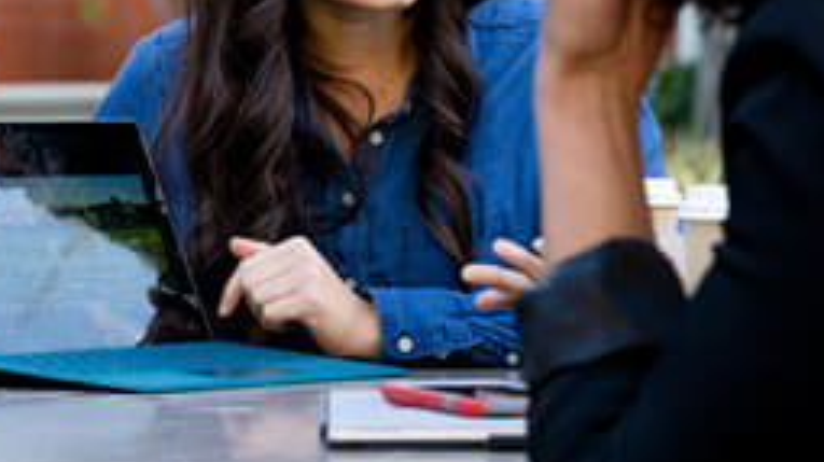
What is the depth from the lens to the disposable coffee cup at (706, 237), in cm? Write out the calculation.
Opposite edges: (691, 184), (691, 292)
Physical span parallel to the image plane ≈ 11.3 cm
Apparent span = 292 - 184 = 108 px
Focal length ≈ 2500 px
Distance = focal length * physical span / apparent span = 2500 * 11.3 / 108 = 261.6 cm
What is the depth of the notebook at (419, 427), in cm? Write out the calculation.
Opposite edges: (319, 418), (527, 419)
Physical span parallel to the image plane ≈ 17.0 cm
Apparent span = sqrt((527 - 319)^2 + (419 - 418)^2) = 208 px
Distance = focal length * physical span / apparent span = 2500 * 17.0 / 208 = 204.3 cm
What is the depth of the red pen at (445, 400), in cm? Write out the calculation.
Opposite edges: (382, 398), (527, 405)
Physical span parallel to the image plane ≈ 12.7 cm
Apparent span = sqrt((527 - 382)^2 + (405 - 398)^2) = 145 px
Distance = focal length * physical span / apparent span = 2500 * 12.7 / 145 = 219.0 cm
